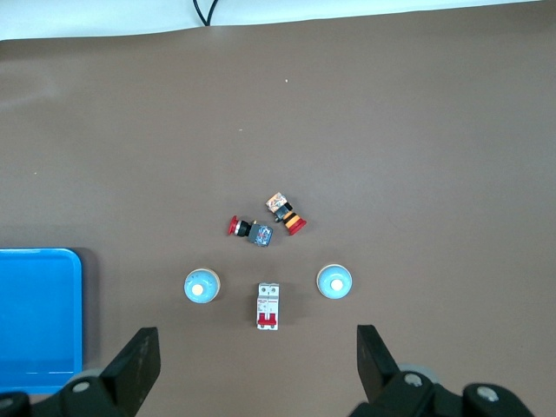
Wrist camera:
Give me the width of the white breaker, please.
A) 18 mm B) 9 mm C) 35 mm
C
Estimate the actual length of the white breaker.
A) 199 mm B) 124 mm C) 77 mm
C
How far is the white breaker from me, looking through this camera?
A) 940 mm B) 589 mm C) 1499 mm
B
